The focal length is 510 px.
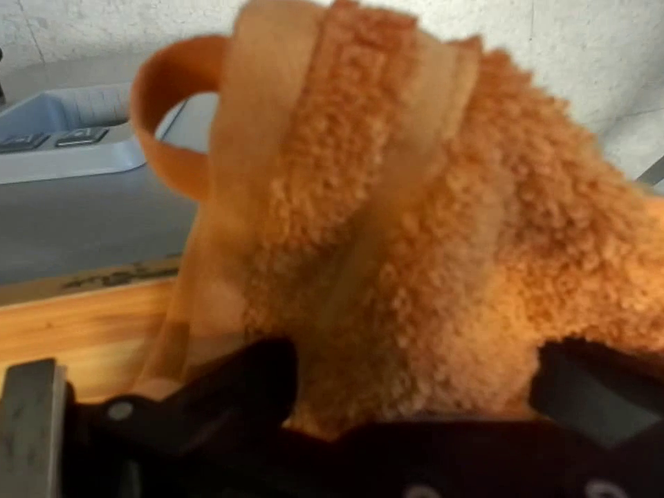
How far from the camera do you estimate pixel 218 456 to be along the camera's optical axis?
0.250 ft

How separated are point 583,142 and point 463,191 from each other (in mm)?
27

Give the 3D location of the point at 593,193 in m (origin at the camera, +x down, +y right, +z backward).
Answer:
(-0.011, 0.052, -0.105)

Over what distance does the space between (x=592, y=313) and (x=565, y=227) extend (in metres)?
0.021

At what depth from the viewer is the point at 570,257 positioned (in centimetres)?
10.7

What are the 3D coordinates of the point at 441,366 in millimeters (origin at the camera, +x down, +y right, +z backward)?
(25, 23, -108)

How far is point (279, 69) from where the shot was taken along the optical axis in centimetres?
10.5

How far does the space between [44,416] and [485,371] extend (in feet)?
0.281

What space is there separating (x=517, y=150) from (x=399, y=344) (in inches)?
1.82

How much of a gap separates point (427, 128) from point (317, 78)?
2.4cm

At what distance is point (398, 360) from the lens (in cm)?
10.8

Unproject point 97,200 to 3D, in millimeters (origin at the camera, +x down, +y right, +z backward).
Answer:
(-18, -90, -190)

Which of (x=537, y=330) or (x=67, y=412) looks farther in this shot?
(x=537, y=330)

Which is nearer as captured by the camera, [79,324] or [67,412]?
[67,412]

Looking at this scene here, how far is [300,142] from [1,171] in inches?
6.77

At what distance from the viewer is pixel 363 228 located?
0.356 ft

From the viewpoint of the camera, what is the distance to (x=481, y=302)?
109 mm

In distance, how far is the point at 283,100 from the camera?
0.105 meters

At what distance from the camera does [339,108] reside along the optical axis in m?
0.102

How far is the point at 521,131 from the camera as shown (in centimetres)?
10.3
